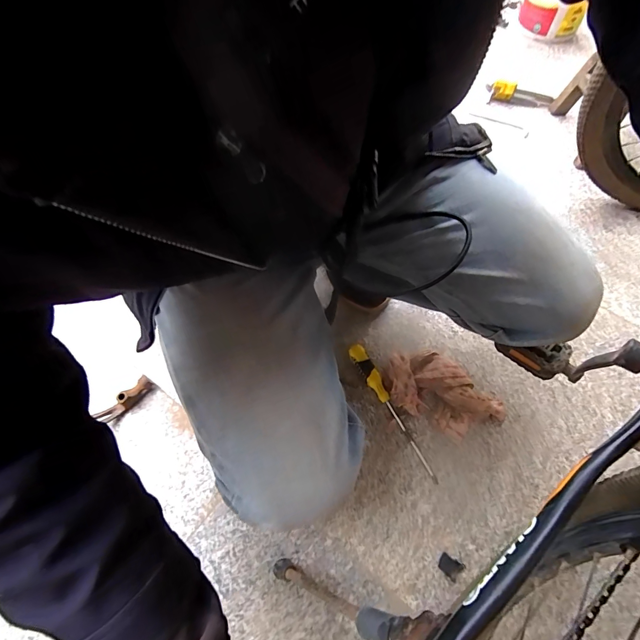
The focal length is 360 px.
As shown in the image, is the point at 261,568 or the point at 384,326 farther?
the point at 384,326

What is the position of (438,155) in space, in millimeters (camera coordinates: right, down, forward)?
(129, -174, 396)

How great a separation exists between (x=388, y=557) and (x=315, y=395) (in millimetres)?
303

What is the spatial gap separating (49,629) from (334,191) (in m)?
0.342

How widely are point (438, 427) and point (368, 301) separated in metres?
0.259

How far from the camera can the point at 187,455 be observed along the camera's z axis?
1.860 feet

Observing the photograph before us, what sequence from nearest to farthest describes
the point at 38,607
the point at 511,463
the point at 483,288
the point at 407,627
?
the point at 38,607 < the point at 407,627 < the point at 483,288 < the point at 511,463

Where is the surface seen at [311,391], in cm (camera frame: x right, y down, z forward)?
(-0.8, 7.4, 35.7)

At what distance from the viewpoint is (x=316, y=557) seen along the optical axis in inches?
19.00

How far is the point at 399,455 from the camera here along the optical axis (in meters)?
0.545

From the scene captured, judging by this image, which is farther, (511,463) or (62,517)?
(511,463)

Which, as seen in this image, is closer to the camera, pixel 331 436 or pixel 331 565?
pixel 331 436

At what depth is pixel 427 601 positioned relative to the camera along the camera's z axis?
17.68 inches

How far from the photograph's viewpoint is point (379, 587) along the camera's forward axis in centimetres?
45.9

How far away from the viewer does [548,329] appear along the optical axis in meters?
0.389

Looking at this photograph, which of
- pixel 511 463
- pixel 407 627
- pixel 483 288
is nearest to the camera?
pixel 407 627

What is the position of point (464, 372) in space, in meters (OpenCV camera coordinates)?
(0.245, 0.091, 0.588)

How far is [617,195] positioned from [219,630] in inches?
38.25

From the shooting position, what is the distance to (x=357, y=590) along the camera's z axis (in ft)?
1.509

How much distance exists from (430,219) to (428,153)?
0.219 ft

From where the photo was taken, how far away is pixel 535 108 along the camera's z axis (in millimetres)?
903

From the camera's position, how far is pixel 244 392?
0.334 metres

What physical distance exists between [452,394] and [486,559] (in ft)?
0.782
